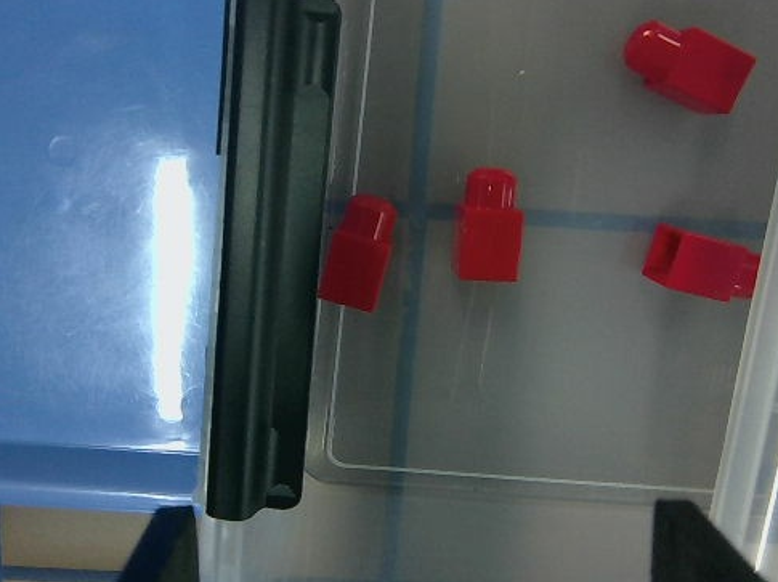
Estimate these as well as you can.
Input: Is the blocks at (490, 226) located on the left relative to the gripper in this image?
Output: No
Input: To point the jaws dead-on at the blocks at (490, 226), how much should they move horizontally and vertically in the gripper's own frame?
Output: 5cm right / 5cm up
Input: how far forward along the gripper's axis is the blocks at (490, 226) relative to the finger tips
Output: About 22cm
